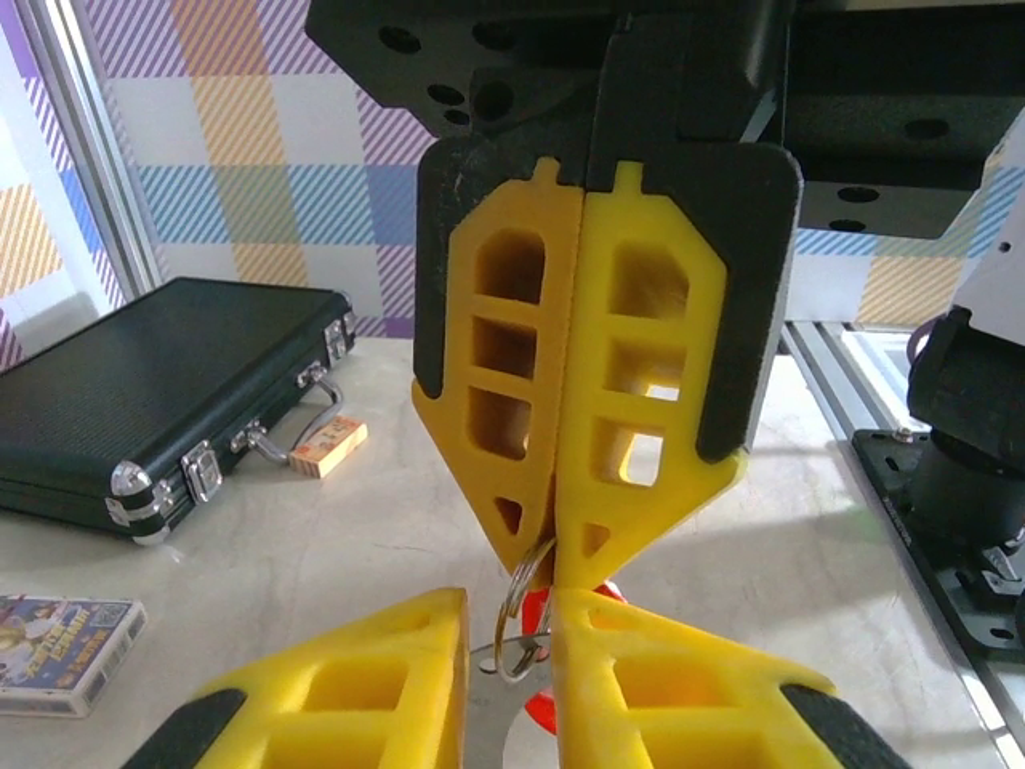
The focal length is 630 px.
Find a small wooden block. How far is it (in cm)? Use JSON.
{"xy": [340, 436], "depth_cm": 49.2}
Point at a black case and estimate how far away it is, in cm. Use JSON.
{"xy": [122, 417], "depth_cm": 42.6}
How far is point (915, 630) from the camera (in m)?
0.34
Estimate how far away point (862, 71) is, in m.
0.09
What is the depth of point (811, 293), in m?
0.66
